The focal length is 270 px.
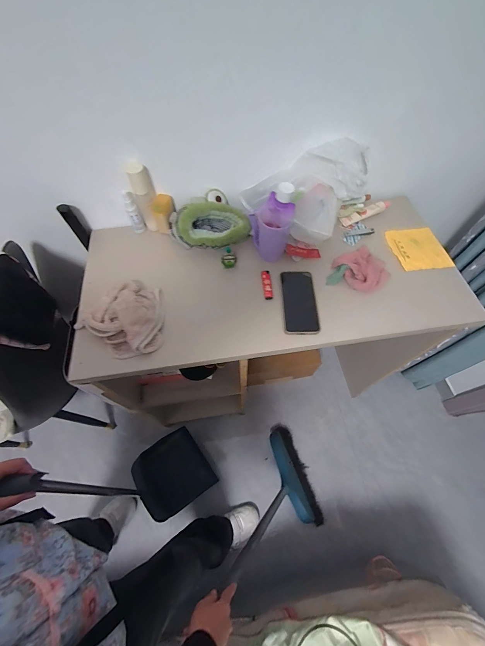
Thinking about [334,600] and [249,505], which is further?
[249,505]

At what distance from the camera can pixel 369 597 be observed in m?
0.68

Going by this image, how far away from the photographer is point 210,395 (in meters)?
0.87

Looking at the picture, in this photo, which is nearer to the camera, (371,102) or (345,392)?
(371,102)

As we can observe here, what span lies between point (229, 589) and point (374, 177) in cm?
101.3

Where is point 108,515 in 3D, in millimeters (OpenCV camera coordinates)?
(-499, 716, 999)

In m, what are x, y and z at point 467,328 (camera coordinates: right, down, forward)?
(0.736, 0.018, 0.880)

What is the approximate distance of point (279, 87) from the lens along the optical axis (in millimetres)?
521

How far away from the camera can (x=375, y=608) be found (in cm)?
63.4

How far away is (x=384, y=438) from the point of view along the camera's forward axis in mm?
1173

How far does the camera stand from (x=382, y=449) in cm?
114.4

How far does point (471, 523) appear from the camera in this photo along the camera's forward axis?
986mm

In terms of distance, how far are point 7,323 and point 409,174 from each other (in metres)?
1.09

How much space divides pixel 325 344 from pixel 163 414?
0.71 metres

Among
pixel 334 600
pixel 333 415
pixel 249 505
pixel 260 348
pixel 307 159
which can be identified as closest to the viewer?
pixel 260 348

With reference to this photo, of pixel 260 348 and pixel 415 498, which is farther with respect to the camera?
pixel 415 498

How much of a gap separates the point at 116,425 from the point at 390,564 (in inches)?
43.33

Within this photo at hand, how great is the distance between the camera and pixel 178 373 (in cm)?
85.4

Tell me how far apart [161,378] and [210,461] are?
516 mm

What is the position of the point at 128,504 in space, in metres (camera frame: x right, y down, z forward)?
(-0.442, 0.700, 1.040)

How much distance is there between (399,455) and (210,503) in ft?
2.64

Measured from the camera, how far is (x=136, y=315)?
21.18 inches

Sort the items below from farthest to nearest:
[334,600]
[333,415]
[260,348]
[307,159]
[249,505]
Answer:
[333,415] > [249,505] > [334,600] > [307,159] > [260,348]
